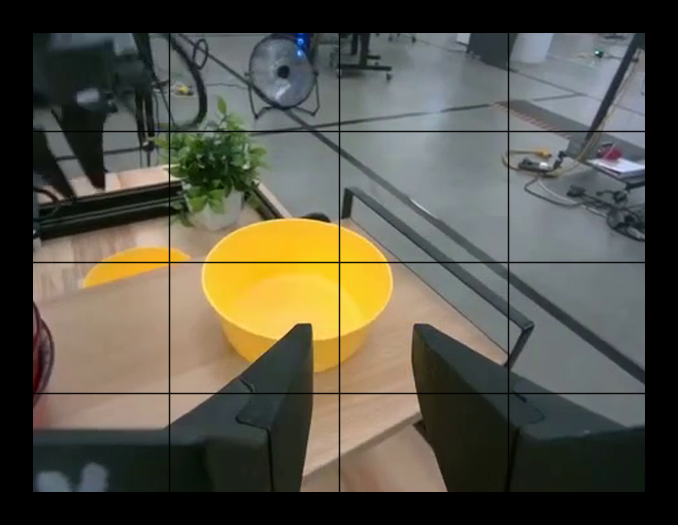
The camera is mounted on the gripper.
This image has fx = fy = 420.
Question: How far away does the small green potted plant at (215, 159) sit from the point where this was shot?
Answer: About 0.57 metres.

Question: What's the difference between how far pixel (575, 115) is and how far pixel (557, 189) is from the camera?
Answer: About 1.09 metres.

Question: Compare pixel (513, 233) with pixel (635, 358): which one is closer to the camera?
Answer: Pixel (635, 358).

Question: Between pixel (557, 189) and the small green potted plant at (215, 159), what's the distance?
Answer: About 2.70 metres.

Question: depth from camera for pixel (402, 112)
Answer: About 3.54 metres.

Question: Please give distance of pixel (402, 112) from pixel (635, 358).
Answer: About 2.56 metres.

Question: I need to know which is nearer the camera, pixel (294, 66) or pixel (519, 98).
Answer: Pixel (294, 66).

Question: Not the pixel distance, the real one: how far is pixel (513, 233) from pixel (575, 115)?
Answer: About 2.28 metres.

